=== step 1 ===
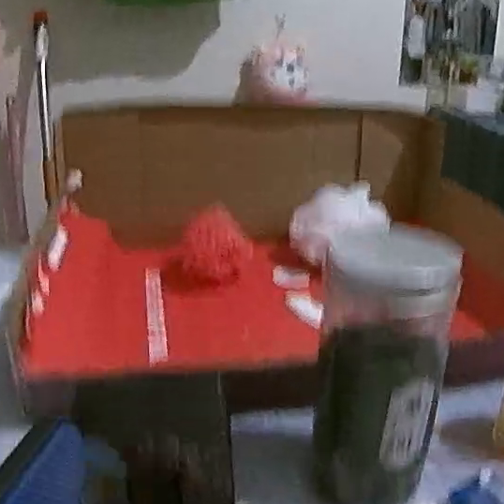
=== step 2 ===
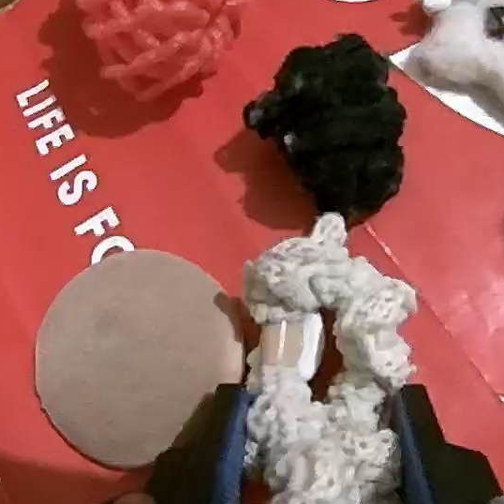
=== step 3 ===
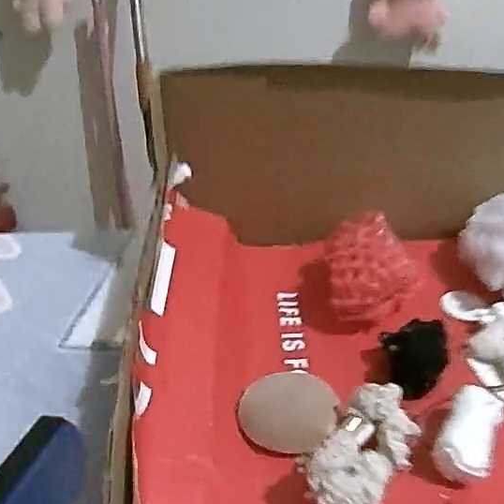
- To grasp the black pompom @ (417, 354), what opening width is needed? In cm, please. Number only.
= 3.4
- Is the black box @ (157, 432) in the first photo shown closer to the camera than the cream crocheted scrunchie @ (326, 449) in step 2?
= no
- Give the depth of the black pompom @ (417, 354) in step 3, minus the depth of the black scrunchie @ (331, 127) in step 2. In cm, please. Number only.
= 16.9
